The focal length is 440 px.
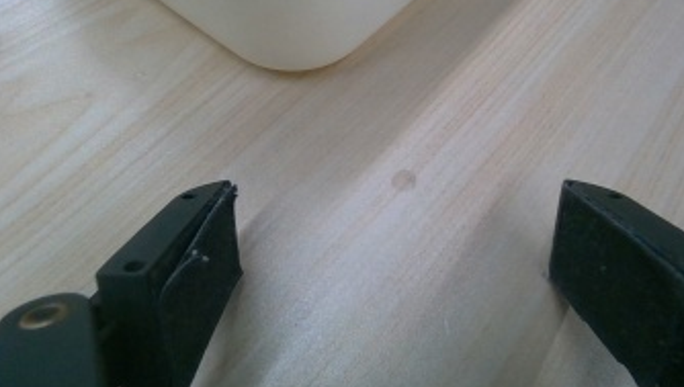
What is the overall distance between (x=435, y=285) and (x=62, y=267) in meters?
0.09

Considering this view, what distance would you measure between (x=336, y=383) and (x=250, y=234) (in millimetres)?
40

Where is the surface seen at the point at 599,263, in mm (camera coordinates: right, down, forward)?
(43, 12, 73)

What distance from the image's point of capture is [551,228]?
0.11 meters

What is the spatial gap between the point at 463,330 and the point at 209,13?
0.11 m

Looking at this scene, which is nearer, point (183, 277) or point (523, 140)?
point (183, 277)

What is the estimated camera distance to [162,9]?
0.488 ft

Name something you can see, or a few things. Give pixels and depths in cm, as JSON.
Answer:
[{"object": "tabletop", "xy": [492, 89], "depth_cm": 12.9}]

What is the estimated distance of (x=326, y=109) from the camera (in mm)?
127

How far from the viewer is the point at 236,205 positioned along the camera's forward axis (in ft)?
0.37

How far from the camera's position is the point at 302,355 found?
9.6 cm

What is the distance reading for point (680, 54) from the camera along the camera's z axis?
0.443ft

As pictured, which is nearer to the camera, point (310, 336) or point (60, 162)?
point (310, 336)

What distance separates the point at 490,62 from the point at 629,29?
51mm

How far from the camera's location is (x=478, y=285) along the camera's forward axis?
0.10 m

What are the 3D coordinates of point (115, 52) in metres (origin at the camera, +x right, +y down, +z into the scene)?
(-0.072, -0.045, 0.139)

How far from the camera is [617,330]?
0.226ft

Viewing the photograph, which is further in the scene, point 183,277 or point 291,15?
point 291,15
